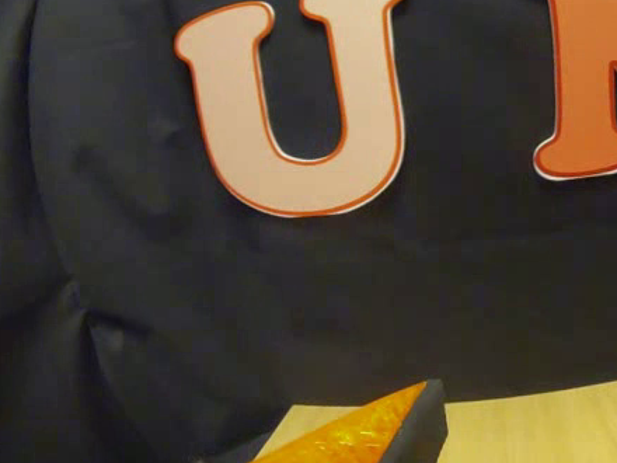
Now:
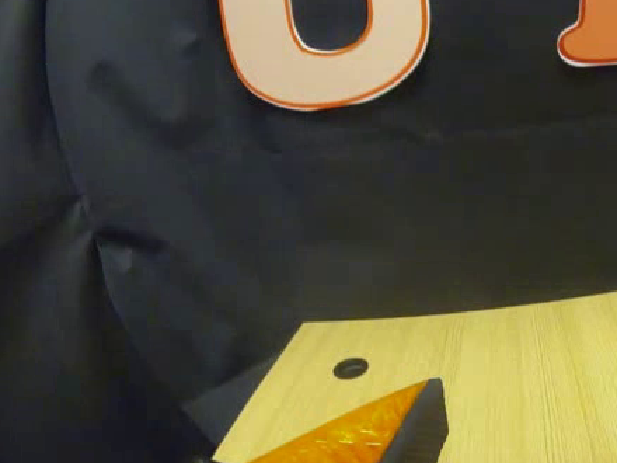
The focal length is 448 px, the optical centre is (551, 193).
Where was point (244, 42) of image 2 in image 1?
[223, 143]
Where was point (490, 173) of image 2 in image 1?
[468, 280]
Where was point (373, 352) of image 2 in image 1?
hidden
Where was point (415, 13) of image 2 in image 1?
[389, 126]
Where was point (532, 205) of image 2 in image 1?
[511, 310]
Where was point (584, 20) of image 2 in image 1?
[560, 132]
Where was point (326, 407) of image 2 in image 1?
out of view
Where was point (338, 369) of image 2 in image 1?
hidden
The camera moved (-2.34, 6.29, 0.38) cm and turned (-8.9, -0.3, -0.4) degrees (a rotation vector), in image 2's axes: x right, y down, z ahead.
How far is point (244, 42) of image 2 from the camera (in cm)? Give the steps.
Match in image 1: (223, 143)
Lens distortion: too large to triangulate
Depth by eye ≈ 39.4 cm
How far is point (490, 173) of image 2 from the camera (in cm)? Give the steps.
Match in image 1: (468, 280)
Lens distortion: too large to triangulate
Depth by eye ≈ 52.8 cm
